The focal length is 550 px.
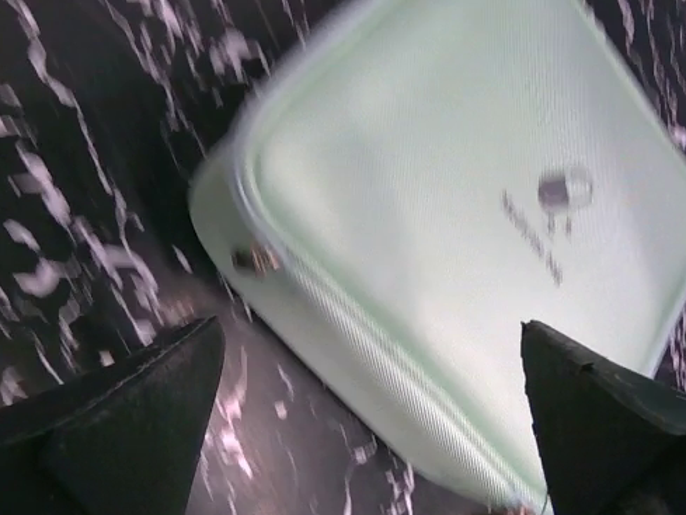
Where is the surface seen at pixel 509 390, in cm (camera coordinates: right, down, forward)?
(7.6, 6.0, 24.2)

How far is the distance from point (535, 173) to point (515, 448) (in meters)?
0.129

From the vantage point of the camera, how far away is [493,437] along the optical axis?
0.786 feet

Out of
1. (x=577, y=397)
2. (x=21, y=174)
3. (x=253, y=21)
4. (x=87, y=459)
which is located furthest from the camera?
(x=253, y=21)

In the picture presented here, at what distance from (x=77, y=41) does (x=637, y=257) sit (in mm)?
308

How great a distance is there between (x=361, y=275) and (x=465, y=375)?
0.065 m

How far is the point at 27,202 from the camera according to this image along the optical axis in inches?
9.88

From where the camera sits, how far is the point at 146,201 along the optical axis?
0.900 feet

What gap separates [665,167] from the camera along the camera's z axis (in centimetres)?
31.9

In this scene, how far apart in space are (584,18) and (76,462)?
0.314 metres

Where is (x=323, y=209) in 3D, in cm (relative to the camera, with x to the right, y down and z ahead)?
(-0.7, -1.8, 21.0)

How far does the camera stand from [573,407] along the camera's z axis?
10.7cm

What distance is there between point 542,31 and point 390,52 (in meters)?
0.096

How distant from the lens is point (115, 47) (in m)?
0.273

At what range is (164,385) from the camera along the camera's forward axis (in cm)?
11.2

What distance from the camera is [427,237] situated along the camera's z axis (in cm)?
22.7

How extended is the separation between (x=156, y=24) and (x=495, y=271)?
0.209m

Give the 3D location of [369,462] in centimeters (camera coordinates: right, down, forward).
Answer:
(1.6, 12.0, 31.9)

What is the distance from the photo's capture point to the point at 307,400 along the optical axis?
0.304 metres

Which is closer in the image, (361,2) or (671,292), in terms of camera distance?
(361,2)

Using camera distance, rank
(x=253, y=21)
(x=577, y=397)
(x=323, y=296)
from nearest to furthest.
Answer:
(x=577, y=397), (x=323, y=296), (x=253, y=21)

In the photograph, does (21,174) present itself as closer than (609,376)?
No
